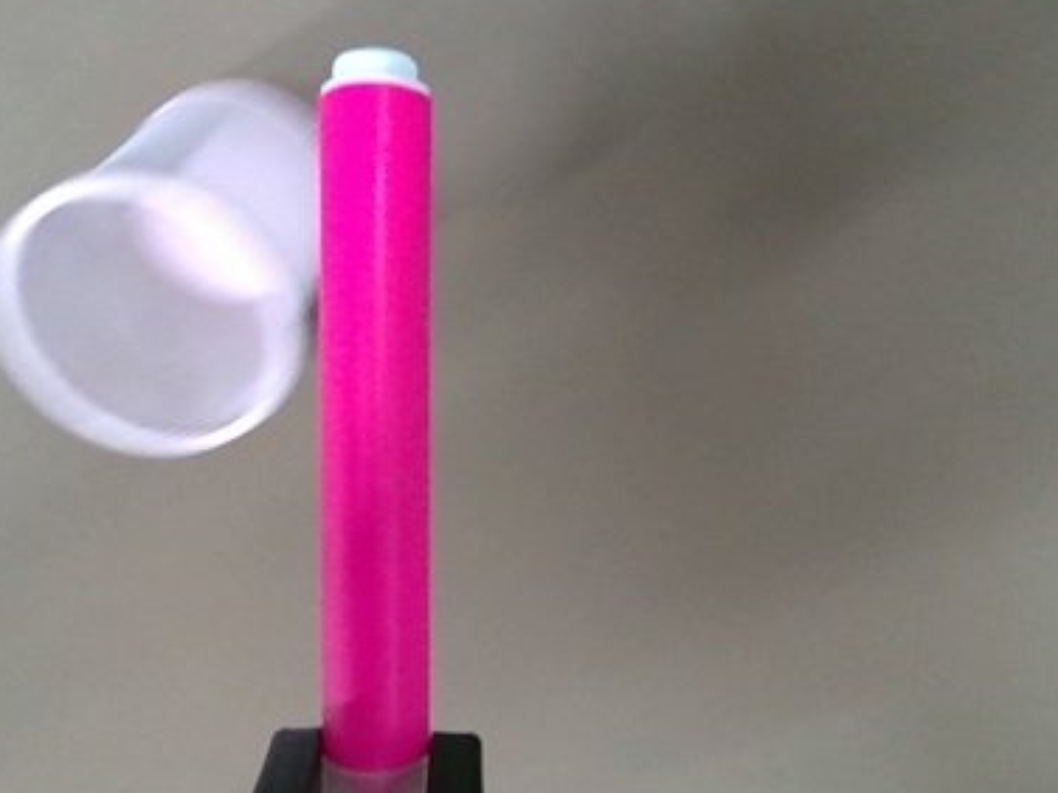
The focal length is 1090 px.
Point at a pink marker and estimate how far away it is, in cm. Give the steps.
Position in the image: (372, 102)
Edge pixels: (377, 49), (377, 771)
Apparent span = 771 − 49 = 722 px
Physical span ≈ 9.5 cm
Distance from the camera = focal length × physical span / apparent span = 1090 × 9.5 / 722 = 14.3 cm
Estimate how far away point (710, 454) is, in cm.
42.0
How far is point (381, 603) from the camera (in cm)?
14.3
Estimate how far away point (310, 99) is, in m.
0.362
